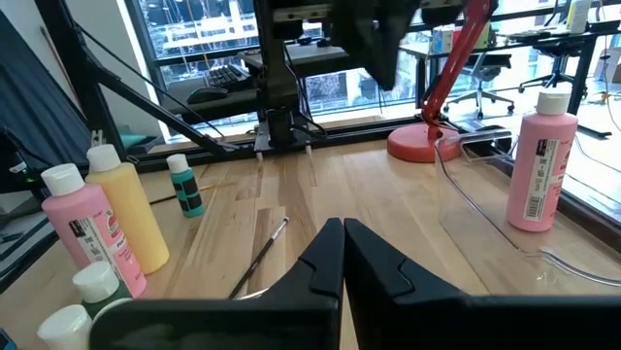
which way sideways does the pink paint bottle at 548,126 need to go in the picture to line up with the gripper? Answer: left
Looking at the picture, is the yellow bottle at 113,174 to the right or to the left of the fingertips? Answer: left
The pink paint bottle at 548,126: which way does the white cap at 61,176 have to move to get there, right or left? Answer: right
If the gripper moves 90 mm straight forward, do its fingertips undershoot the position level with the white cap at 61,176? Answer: yep
